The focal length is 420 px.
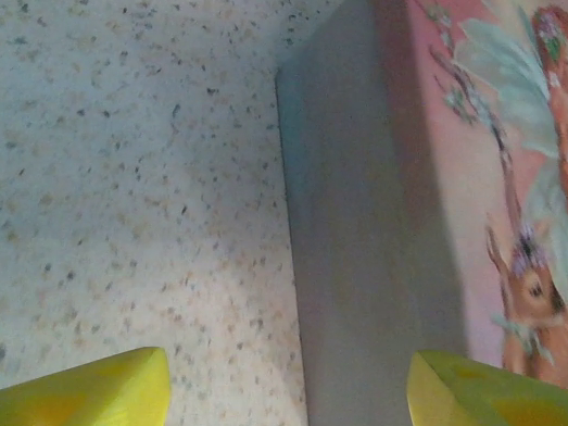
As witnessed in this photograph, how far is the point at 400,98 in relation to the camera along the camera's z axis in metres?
0.118

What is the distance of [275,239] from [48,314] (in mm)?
87

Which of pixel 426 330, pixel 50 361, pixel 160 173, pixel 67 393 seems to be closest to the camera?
pixel 67 393

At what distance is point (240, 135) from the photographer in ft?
0.591

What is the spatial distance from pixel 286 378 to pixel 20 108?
5.49 inches

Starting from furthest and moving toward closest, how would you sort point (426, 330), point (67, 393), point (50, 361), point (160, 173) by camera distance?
1. point (160, 173)
2. point (50, 361)
3. point (426, 330)
4. point (67, 393)

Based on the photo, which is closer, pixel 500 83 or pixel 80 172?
pixel 500 83

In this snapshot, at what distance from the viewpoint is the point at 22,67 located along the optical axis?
146mm

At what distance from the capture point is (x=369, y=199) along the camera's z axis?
0.428 feet

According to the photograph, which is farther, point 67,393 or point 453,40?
point 453,40

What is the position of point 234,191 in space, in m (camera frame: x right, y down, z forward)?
(-0.020, -0.009, 0.174)

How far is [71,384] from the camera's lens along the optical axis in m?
0.072

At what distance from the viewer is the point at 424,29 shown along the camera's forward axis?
11.5 centimetres

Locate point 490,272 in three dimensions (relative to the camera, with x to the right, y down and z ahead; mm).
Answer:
(52, 15, 107)

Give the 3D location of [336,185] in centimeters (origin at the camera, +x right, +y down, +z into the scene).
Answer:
(1.8, -1.0, 14.8)

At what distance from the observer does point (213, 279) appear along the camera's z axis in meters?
0.163

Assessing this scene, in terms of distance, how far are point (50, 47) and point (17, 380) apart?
11.4 cm

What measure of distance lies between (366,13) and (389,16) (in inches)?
0.49

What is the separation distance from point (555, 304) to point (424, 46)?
8.0cm

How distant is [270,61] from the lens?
19.4cm

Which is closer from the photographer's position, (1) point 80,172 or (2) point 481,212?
(2) point 481,212

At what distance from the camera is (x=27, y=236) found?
13.7cm

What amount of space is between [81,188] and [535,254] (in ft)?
0.478
